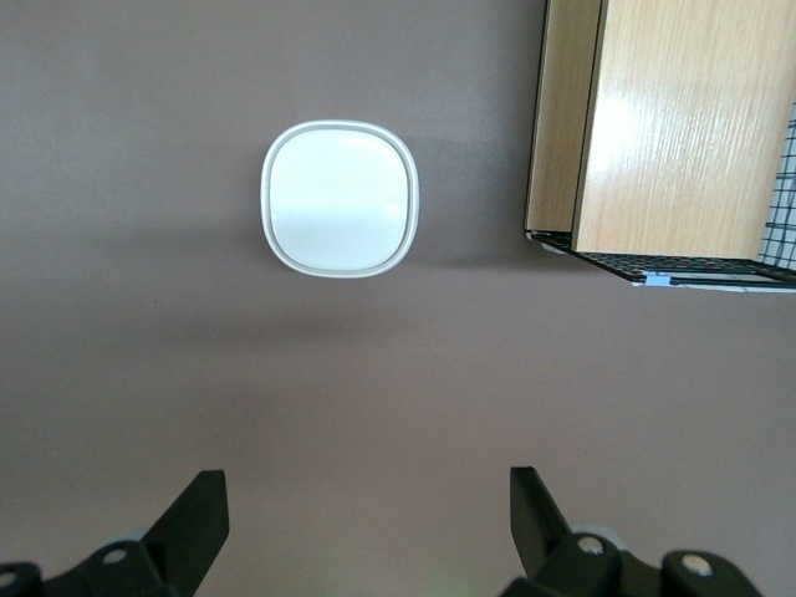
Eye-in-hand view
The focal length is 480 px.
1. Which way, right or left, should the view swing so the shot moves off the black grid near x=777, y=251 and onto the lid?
left
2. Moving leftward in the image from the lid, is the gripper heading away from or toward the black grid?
away from
